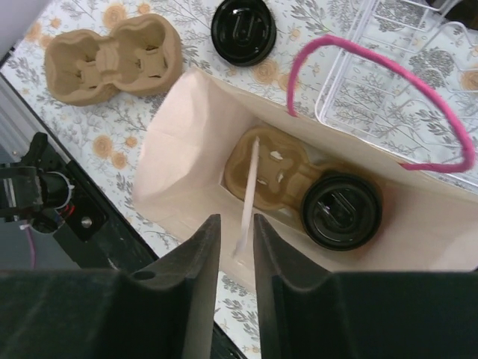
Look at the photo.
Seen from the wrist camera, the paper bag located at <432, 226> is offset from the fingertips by 15 cm right.
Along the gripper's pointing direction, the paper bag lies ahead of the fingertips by 4 cm.
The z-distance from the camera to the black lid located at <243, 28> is 41 cm.
